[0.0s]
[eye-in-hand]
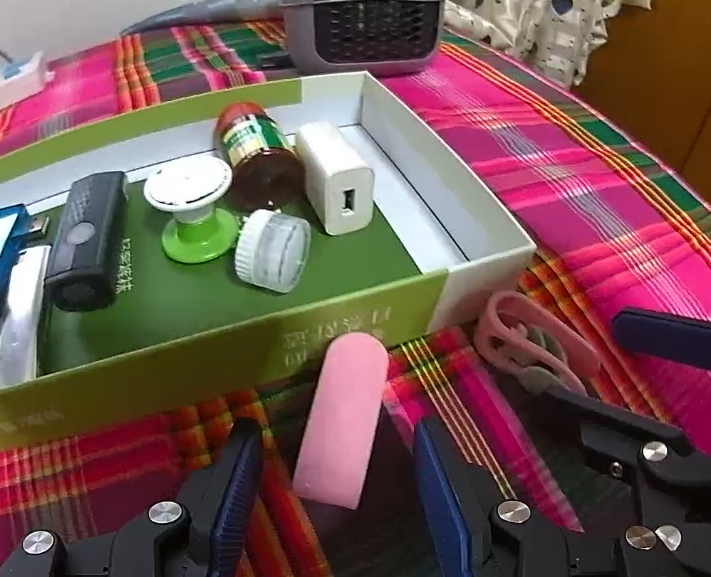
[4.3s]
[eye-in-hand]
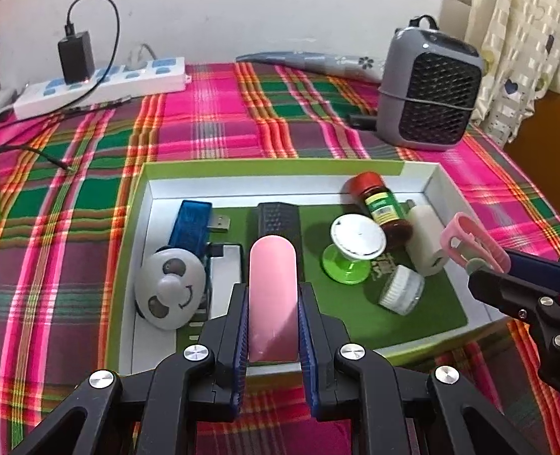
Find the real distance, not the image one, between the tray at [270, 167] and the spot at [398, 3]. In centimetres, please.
~62.8 cm
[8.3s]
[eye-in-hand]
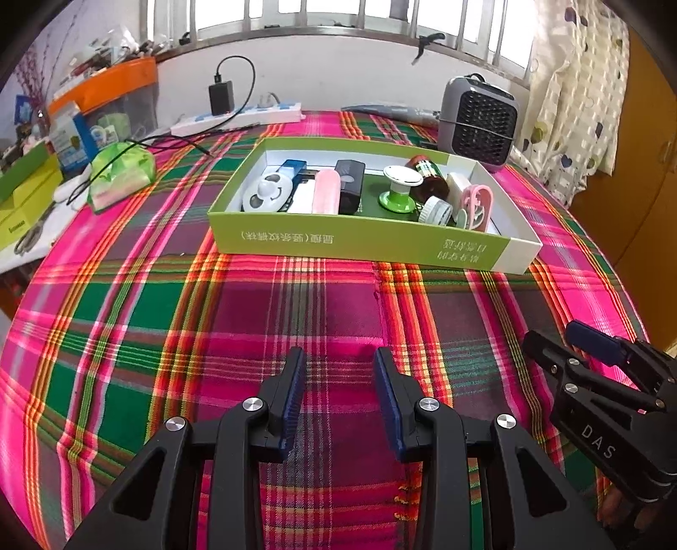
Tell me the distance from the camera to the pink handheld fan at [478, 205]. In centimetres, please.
Its depth is about 17.9 cm.
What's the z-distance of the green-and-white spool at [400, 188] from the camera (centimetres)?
About 20.0 cm.
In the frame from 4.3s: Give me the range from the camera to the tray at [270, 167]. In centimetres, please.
About 22.1 cm.
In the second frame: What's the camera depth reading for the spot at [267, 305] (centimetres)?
It's roughly 10.8 cm from the lens.
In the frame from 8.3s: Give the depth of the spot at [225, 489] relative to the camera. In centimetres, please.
The spot at [225, 489] sits about 4.3 cm away.
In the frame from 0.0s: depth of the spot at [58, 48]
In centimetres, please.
Estimated at 43.4 cm.
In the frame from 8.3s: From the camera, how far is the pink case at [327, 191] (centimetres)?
The pink case at [327, 191] sits about 16.6 cm away.
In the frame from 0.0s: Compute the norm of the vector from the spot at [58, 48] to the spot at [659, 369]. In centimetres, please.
Looks like 70.5 cm.
